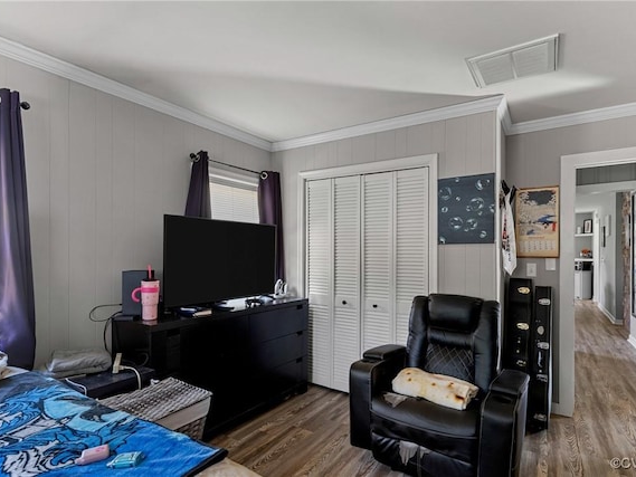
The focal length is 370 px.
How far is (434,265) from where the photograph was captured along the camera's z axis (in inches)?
124

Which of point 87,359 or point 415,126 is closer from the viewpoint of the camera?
point 87,359

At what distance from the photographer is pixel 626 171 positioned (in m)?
3.90

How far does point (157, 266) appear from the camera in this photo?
118 inches

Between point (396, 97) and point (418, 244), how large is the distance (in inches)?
49.8

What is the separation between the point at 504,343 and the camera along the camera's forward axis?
3091mm

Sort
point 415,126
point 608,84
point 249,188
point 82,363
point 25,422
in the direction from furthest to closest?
point 249,188
point 415,126
point 608,84
point 82,363
point 25,422

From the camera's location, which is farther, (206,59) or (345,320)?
(345,320)

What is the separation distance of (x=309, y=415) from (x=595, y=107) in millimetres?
3546

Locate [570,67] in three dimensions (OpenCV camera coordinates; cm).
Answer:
(164, -111, 236)

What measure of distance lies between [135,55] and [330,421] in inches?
119

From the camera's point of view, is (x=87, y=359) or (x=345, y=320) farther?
(x=345, y=320)

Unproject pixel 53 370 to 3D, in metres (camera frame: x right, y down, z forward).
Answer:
(-1.49, 0.74, 2.09)

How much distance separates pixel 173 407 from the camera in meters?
2.02

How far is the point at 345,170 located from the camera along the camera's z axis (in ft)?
12.1

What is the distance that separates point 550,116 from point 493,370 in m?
2.31

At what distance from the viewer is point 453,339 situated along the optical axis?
2606 millimetres

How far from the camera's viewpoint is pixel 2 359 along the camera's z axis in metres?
1.80

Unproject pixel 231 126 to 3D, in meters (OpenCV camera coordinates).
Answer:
(-0.85, -1.10, 3.62)

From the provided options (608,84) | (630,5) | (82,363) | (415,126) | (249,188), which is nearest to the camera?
(630,5)

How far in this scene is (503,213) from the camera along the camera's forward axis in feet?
10.0

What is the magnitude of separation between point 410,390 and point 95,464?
71.1 inches

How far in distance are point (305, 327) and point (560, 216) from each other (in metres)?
2.59
